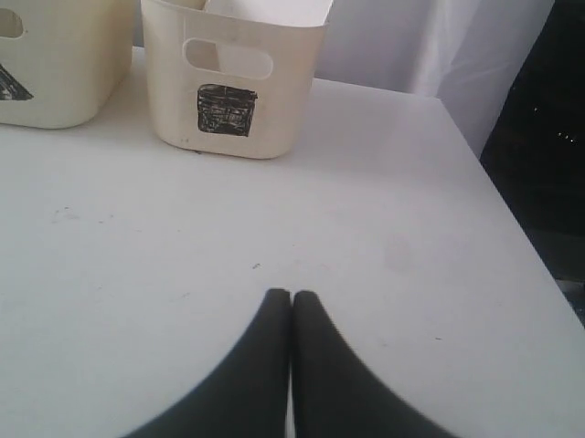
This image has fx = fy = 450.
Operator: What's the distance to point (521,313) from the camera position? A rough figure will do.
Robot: 0.39 metres.
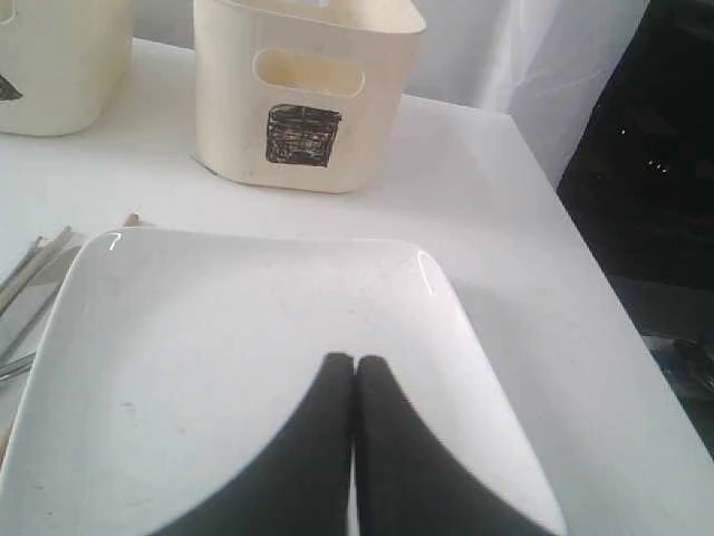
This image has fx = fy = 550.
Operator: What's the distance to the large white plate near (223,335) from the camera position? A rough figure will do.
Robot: 0.34 metres.
